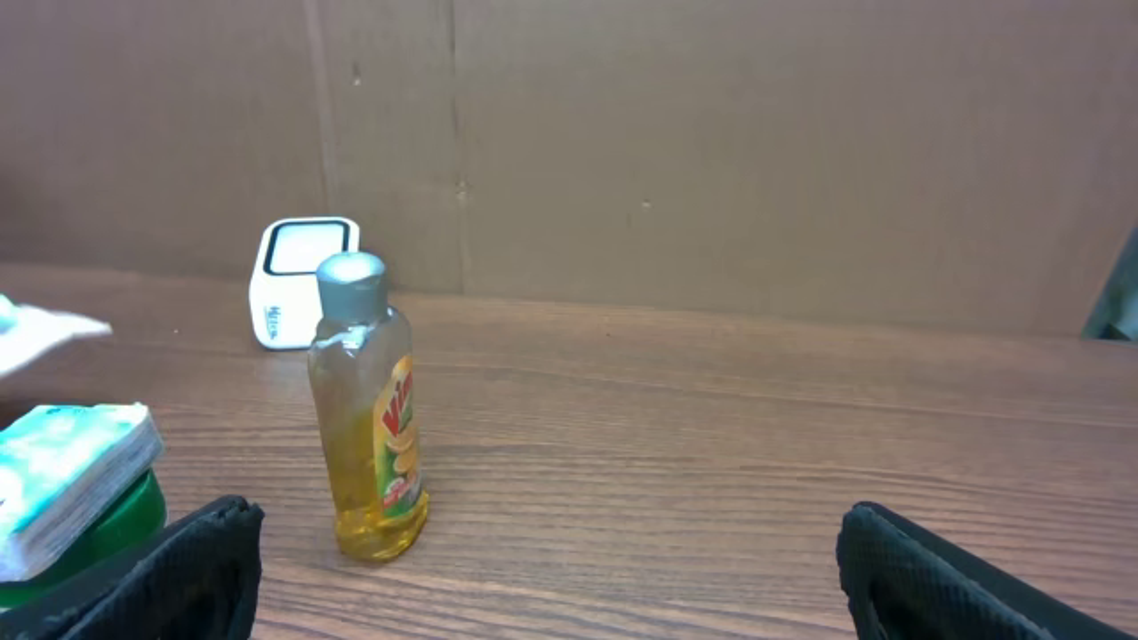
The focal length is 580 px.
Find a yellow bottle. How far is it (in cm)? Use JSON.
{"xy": [361, 379], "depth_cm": 27.5}
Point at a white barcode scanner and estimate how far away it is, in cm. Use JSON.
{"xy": [303, 240], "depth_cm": 54.7}
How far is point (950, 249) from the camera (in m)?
0.571
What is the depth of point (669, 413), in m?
0.452
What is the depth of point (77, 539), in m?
0.218
